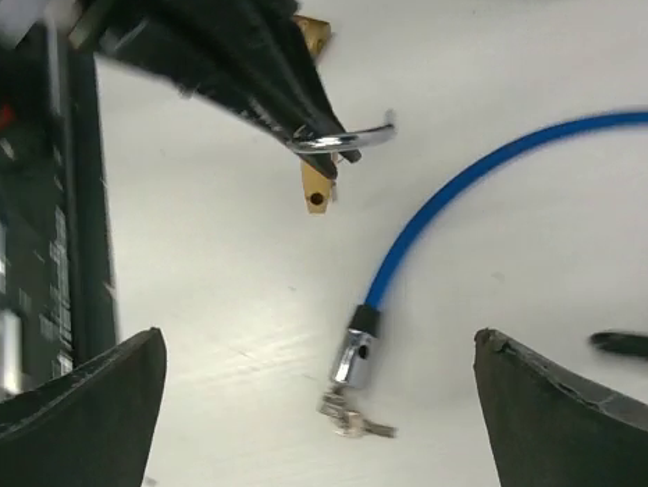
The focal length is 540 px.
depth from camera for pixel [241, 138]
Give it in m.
about 0.503 m
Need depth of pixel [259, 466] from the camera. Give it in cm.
about 38.1 cm
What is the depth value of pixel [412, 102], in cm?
about 48.5 cm
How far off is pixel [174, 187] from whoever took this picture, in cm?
about 49.5 cm
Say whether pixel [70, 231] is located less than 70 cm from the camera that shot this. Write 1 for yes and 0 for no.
1
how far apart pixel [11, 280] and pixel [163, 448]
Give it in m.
about 0.215 m
